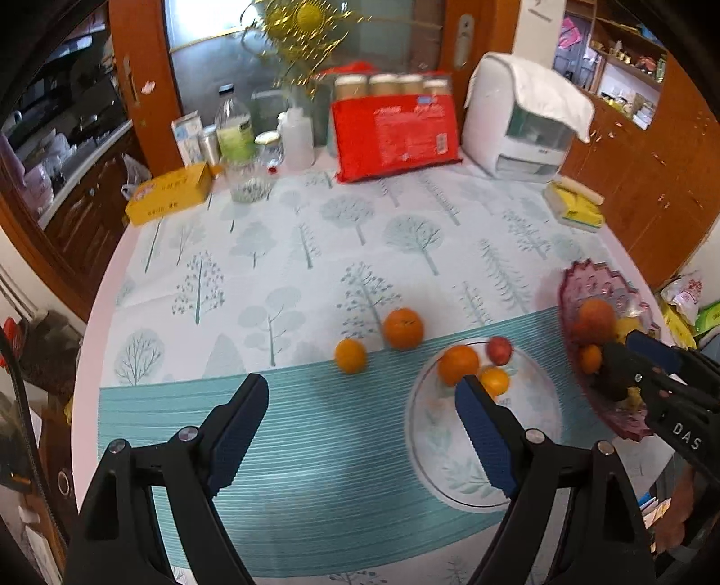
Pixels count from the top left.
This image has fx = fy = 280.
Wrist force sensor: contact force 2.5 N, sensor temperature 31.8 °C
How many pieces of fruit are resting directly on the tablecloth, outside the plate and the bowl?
There are two pieces of fruit resting directly on the tablecloth.
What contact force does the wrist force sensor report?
The wrist force sensor reports a contact force of 2.5 N.
Which has the larger depth value, the plate at (449, 476) or the surface at (273, 378)?
The surface at (273, 378)
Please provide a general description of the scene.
The photo shows a table covered with a cloth that has a tree pattern and a teal striped section, with black gripper parts visible in the foreground. A white plate and a pink bowl stand towards the right, while bottles, a red package and a white appliance are placed along the far edge. Wooden doors and cabinets are visible in the background.
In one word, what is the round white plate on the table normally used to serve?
Food
